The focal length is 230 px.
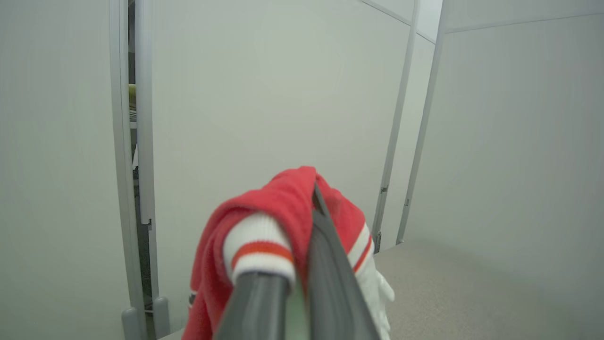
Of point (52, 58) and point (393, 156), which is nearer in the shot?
point (52, 58)

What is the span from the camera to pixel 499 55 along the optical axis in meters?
0.74

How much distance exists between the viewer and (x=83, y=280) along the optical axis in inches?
21.71

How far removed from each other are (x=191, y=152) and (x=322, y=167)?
0.47m

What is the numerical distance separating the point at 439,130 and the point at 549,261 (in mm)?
566

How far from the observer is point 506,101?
0.74m

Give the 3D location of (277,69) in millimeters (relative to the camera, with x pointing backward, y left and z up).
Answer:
(-687, 66, 297)

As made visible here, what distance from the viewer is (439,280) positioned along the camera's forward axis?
0.69m

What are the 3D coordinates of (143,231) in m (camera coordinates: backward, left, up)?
(-0.616, 0.424, -0.170)

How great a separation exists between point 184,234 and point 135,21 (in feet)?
1.81

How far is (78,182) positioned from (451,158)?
3.874 feet

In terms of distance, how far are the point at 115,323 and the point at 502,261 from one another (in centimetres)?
125.3

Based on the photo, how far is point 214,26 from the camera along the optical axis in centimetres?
56.5

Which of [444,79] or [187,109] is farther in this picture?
[444,79]

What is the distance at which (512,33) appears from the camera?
0.71m

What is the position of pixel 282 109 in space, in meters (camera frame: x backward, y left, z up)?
(-0.734, 0.054, 0.189)

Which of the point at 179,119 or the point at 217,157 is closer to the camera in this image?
the point at 179,119

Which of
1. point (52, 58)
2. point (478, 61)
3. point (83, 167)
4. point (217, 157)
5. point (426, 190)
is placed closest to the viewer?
point (52, 58)

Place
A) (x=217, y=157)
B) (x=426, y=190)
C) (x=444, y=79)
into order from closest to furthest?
1. (x=217, y=157)
2. (x=444, y=79)
3. (x=426, y=190)

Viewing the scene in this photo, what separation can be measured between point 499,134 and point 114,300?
129.3cm

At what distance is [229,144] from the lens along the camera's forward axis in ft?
2.22

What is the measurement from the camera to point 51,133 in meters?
0.45

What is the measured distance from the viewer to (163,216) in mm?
630
